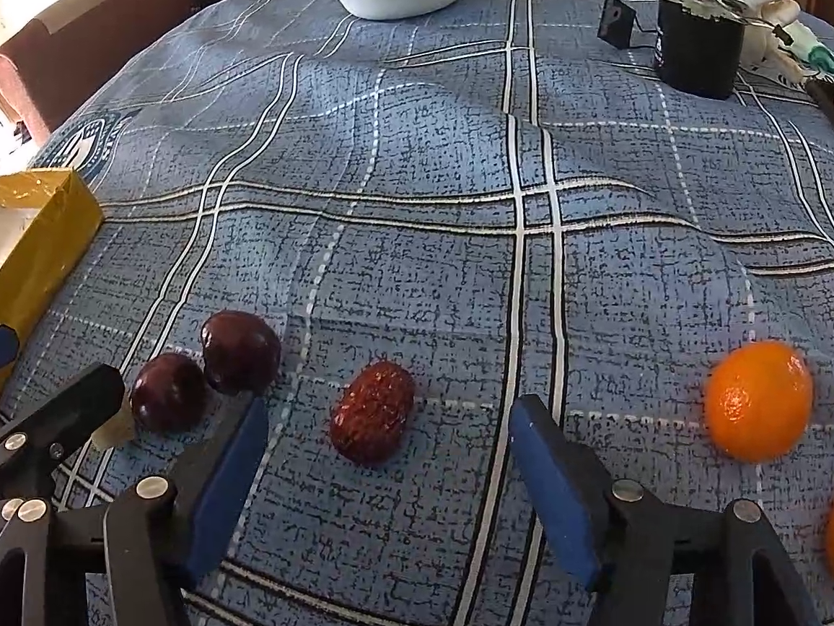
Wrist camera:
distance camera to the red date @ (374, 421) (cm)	12
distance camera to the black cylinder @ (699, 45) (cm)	17
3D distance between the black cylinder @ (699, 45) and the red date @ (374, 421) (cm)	25
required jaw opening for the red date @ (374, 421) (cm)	2
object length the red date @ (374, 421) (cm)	3
